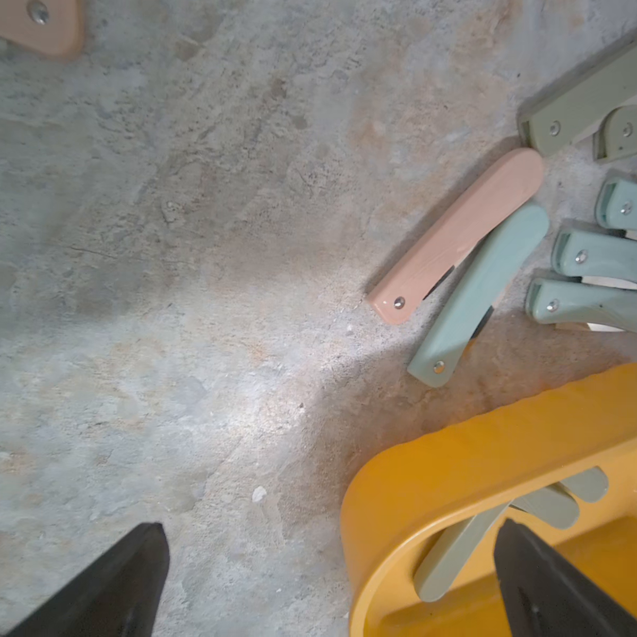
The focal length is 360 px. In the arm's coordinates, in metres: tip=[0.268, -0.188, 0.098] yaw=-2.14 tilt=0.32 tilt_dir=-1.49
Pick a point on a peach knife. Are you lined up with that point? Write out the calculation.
Peach knife: pixel (456, 237)
Going straight down, the gripper lands at: (290, 393)
Error right in the picture ≈ 0.076 m
Error up in the picture ≈ 0.068 m
Picture right, in the arm's axes = (cos(yaw), sin(yaw)) = (cos(-2.14), sin(-2.14)) = (-0.539, -0.842)
Picture up, in the arm's axes = (-sin(yaw), cos(yaw)) = (0.842, -0.539)
Move = error right × picture right + error up × picture up = 0.076 × (-0.539, -0.842) + 0.068 × (0.842, -0.539) = (0.016, -0.101) m
Goal = tip + move = (0.268, -0.188) + (0.016, -0.101) = (0.284, -0.289) m
Length of the move = √(0.016² + (-0.101)²) = 0.102 m
Lined up (within 0.02 m)? 0.102 ≥ 0.02, so no
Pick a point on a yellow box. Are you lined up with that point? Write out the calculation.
Yellow box: pixel (525, 441)
Going straight down, the gripper lands at: (290, 393)
Error right in the picture ≈ 0.100 m
Error up in the picture ≈ -0.015 m
Picture right, in the arm's axes = (cos(yaw), sin(yaw)) = (cos(-2.14), sin(-2.14)) = (-0.539, -0.842)
Picture up, in the arm's axes = (-sin(yaw), cos(yaw)) = (0.842, -0.539)
Move = error right × picture right + error up × picture up = 0.100 × (-0.539, -0.842) + (-0.015) × (0.842, -0.539) = (-0.067, -0.076) m
Goal = tip + move = (0.268, -0.188) + (-0.067, -0.076) = (0.201, -0.264) m
Length of the move = √((-0.067)² + (-0.076)²) = 0.101 m
Lined up (within 0.02 m)? 0.101 ≥ 0.02, so no
